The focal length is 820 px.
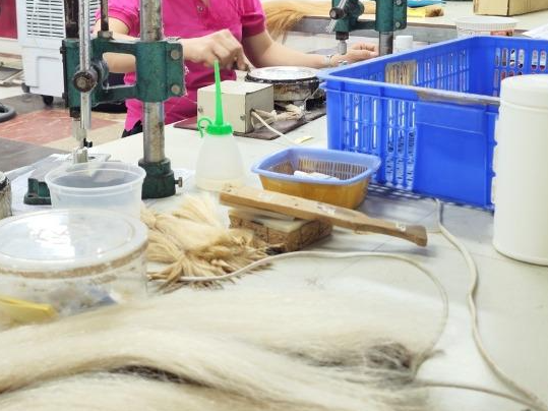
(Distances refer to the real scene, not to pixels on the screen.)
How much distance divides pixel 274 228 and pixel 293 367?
0.53 metres

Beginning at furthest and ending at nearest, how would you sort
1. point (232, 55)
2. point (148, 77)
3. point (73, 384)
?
point (232, 55) > point (148, 77) > point (73, 384)

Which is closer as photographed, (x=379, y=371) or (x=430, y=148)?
(x=379, y=371)

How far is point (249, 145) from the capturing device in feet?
6.64

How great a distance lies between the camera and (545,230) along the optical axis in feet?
4.50

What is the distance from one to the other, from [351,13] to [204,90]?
57 centimetres

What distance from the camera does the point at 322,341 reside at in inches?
38.5

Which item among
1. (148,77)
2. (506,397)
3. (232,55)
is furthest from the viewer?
(232,55)

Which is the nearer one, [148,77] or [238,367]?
[238,367]

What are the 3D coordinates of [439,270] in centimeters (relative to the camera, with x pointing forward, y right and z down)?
(136, 26, 10)

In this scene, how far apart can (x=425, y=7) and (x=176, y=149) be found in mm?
2119

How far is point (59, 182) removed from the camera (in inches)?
55.7

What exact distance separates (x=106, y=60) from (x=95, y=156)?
0.21 m

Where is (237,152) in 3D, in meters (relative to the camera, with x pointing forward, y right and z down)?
(1.70, -0.08, -0.11)

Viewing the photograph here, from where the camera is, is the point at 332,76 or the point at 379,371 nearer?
the point at 379,371

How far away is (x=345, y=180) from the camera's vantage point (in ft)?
5.07

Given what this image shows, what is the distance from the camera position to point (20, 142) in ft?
17.0

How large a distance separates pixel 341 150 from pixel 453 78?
66 centimetres

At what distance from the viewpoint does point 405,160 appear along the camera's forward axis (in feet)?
5.63

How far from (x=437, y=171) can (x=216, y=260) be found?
0.57 meters

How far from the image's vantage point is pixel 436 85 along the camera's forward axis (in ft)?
7.27

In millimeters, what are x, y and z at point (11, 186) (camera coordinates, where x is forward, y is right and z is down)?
(1679, -550, -38)

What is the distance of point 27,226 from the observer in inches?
43.0
